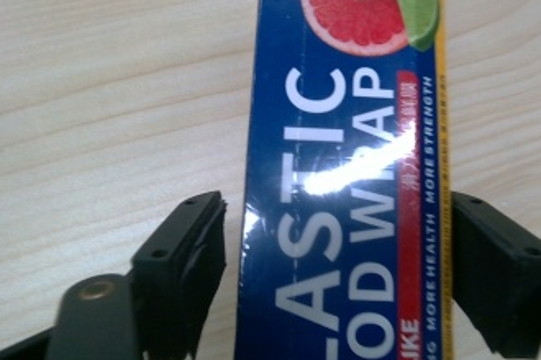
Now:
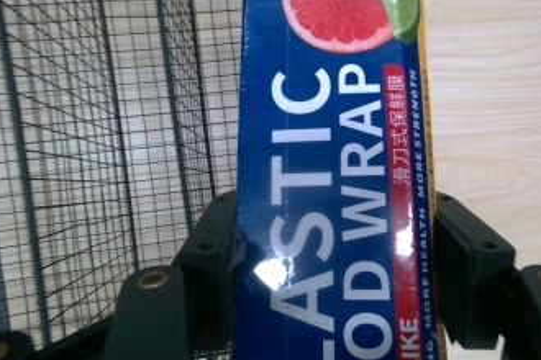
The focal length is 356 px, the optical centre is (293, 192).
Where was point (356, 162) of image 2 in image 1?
moved
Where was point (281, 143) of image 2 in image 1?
moved
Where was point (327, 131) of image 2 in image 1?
moved
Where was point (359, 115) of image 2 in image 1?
moved
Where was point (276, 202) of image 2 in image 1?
moved
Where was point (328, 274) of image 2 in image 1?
moved
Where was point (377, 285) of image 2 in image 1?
moved
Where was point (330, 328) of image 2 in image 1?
moved
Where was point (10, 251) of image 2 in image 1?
out of view
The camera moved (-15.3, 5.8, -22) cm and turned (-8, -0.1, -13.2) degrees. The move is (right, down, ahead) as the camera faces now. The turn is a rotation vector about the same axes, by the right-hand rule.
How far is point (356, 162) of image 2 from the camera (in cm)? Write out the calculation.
Same point in image 1: it moved, so can't triangulate
Depth ≈ 8.5 cm
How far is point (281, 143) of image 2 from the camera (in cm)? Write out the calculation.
Same point in image 1: it moved, so can't triangulate
Depth ≈ 8.8 cm
